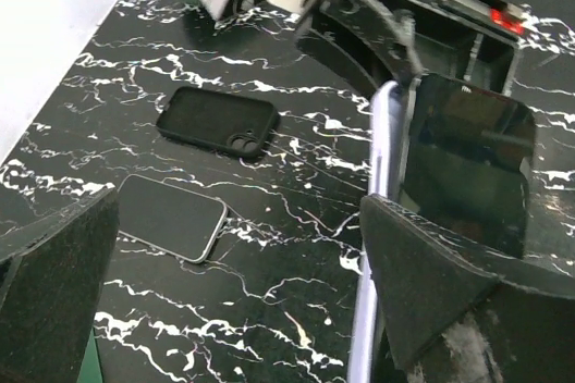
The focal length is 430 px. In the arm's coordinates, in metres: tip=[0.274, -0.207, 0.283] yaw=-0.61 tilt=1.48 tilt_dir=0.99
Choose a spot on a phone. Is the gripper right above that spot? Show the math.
Phone: pixel (465, 162)
Where the gripper would land: (339, 345)
Offset right in the picture ≈ 0.087 m
Offset up in the picture ≈ 0.033 m
Picture right, in the arm's axes = (cos(yaw), sin(yaw)) = (cos(-0.61), sin(-0.61)) = (0.820, -0.573)
Picture up, in the arm's axes = (-sin(yaw), cos(yaw)) = (0.573, 0.820)
Move = offset right * picture right + offset up * picture up = 0.087 * (0.820, -0.573) + 0.033 * (0.573, 0.820) = (0.090, -0.023) m
New position = tip + move = (0.274, -0.207) + (0.090, -0.023) = (0.364, -0.230) m
Length of the move = sqrt(0.090^2 + (-0.023)^2) = 0.093 m
Lined up (within 0.02 m)? 0.093 >= 0.02, so no
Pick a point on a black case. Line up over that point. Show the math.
Black case: pixel (217, 119)
Where the gripper would land: (339, 345)
Offset right in the picture ≈ -0.117 m
Offset up in the picture ≈ 0.265 m
Picture right, in the arm's axes = (cos(yaw), sin(yaw)) = (cos(-0.61), sin(-0.61)) = (0.820, -0.573)
Picture up, in the arm's axes = (-sin(yaw), cos(yaw)) = (0.573, 0.820)
Move = offset right * picture right + offset up * picture up = -0.117 * (0.820, -0.573) + 0.265 * (0.573, 0.820) = (0.056, 0.284) m
New position = tip + move = (0.274, -0.207) + (0.056, 0.284) = (0.330, 0.077) m
Length of the move = sqrt(0.056^2 + 0.284^2) = 0.289 m
Already lined up (within 0.02 m)? 0.289 >= 0.02, so no
